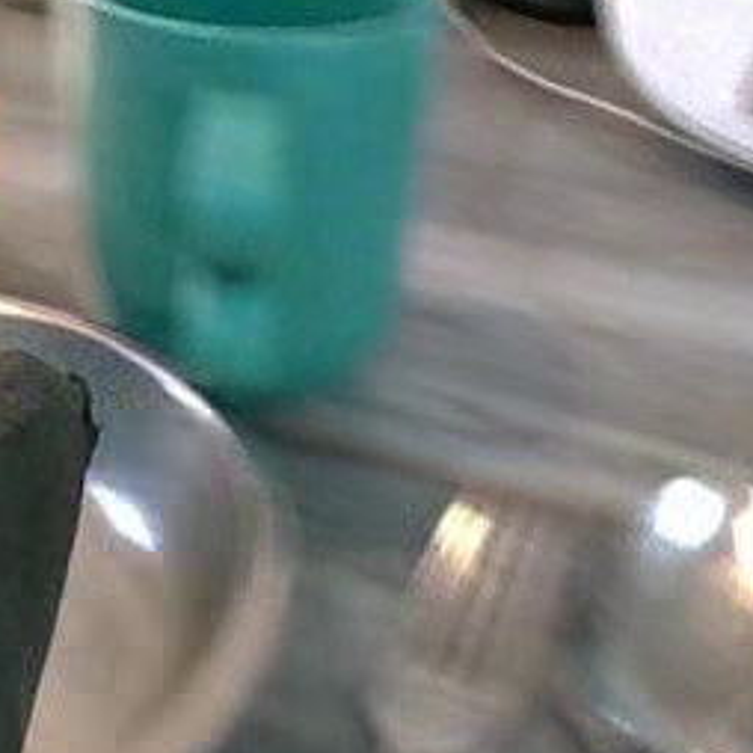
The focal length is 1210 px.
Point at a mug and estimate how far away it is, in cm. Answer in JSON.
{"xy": [250, 158], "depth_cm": 22.4}
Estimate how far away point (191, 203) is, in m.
0.231
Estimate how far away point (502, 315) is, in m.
0.343
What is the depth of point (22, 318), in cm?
25.2
